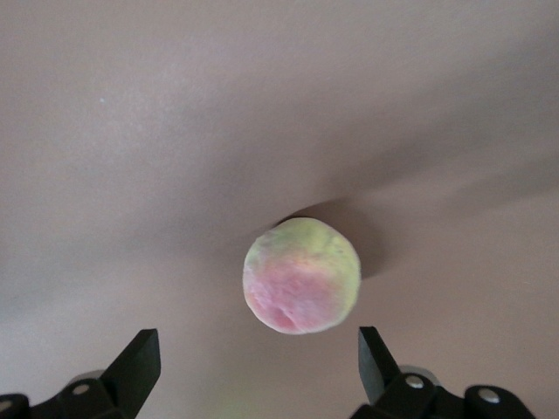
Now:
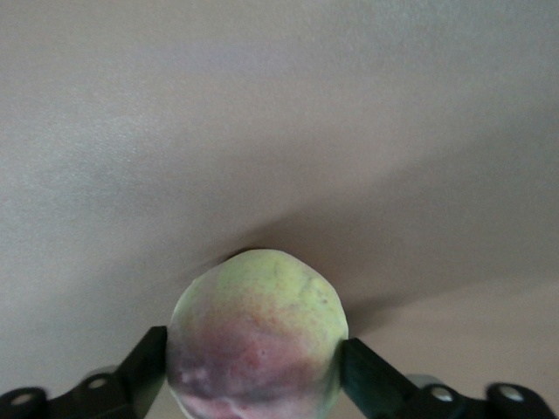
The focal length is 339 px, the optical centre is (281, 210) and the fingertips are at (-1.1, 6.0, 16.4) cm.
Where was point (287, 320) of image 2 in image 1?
[315, 263]
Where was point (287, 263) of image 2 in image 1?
[316, 227]
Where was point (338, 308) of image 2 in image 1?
[350, 255]
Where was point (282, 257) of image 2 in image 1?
[313, 224]
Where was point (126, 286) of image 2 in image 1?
[209, 241]
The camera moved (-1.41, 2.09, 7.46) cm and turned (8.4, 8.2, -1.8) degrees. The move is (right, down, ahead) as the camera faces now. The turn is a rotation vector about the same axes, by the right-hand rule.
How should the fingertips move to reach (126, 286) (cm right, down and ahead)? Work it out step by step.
Same point in image 1: (209, 241)
Lens distortion: small
With the camera's turn undone = (209, 241) rotated by (-8.4, -8.2, 1.8) degrees = (152, 291)
Shift in x = 152 - 126 = 26 px
Pixels from centre = 152 - 281 = -129 px
Depth = (focal length * move right - pixels from centre * move ahead) / shift = (339 * (-1.41) - (-129) * 7.46) / 26 = (-477.99 - (-962.34)) / 26 = 484.35 / 26 = 18.6 cm
Right of the camera = (x - centre x) * depth / focal length = (126 - 281) * 18.6 / 339 = -8.5 cm
Down from the camera = (y - centre y) * depth / focal length = (286 - 210) * 18.6 / 339 = 4.2 cm
Offset = (right, down, depth) - fingertips = (-8.5, 4.2, 18.6) - (-1.1, 6.0, 16.4) = (-7.4, -1.8, 2.2) cm
Between the fingers? no
